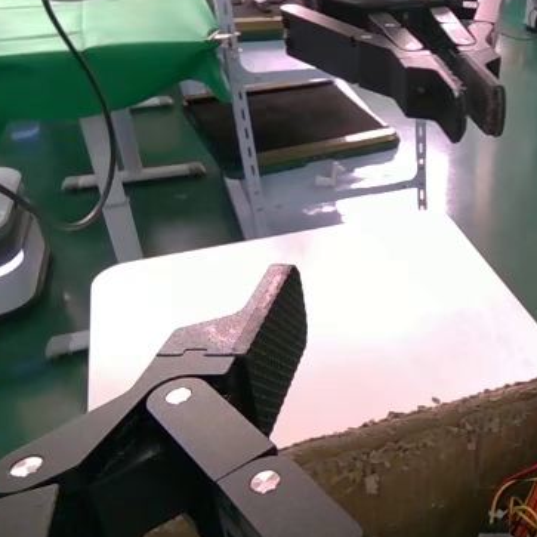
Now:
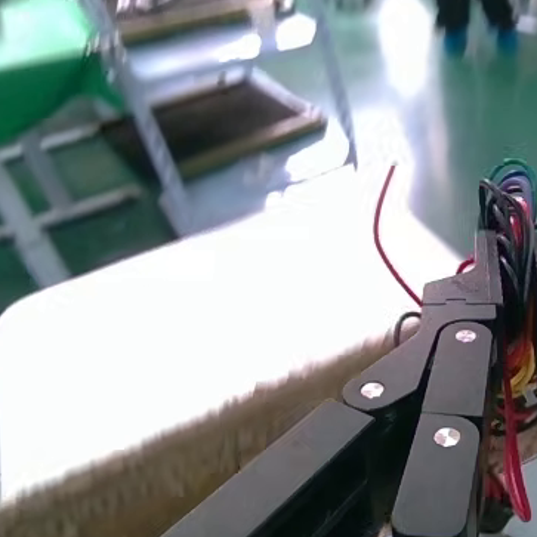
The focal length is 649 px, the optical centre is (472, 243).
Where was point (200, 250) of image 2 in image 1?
[285, 254]
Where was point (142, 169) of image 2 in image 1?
[219, 149]
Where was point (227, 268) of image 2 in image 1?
[309, 271]
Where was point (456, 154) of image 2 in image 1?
[512, 187]
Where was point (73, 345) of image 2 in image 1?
[163, 317]
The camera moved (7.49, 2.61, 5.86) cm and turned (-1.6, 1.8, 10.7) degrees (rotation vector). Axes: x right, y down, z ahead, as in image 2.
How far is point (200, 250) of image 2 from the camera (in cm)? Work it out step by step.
In image 1: (285, 254)
Lens distortion: small
With the camera's turn undone = (285, 254) rotated by (1.6, -1.8, -10.7) degrees = (267, 273)
Shift in x = 267 - 200 = 67 px
Pixels from centre = 267 - 472 = -205 px
Depth = (focal length × move right - pixels from centre × move ahead) / shift = (649 × 7.49 - (-205) × 5.86) / 67 = (4861.01 - (-1201.3)) / 67 = 6062.31 / 67 = 90.5 cm
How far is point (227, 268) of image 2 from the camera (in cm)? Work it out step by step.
In image 1: (309, 271)
Lens distortion: small
With the camera's turn undone = (309, 271) rotated by (1.6, -1.8, -10.7) degrees = (294, 285)
Shift in x = 294 - 227 = 67 px
Pixels from centre = 294 - 472 = -178 px
Depth = (focal length × move right - pixels from centre × move ahead) / shift = (649 × 7.49 - (-178) × 5.86) / 67 = (4861.01 - (-1043.08)) / 67 = 5904.09 / 67 = 88.1 cm
